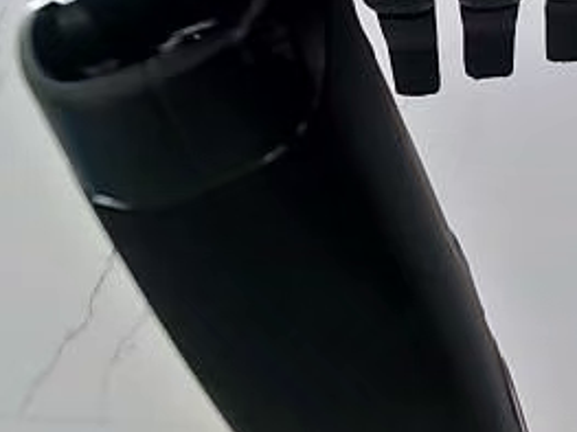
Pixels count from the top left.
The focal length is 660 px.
What depth does the camera see pixel <222, 351> at, in centimeters?
8.0cm
Determine whether pixel <354, 365> is positioned at a distance of less than 4cm from the camera. (Y/N)
N
Please report the distance between the lens and pixel <442, 358>. (in centimeters)
8.2cm
between pixel <134, 117> and pixel <501, 371> which is further from camera
pixel <501, 371>
Camera-to-pixel <255, 121> range, in centimeters?
6.6cm
distance from camera to pixel <396, 128>, in centimeters?
7.6cm
How far is pixel <134, 117> located from pixel <255, 121>, in centimeters?
1.1cm
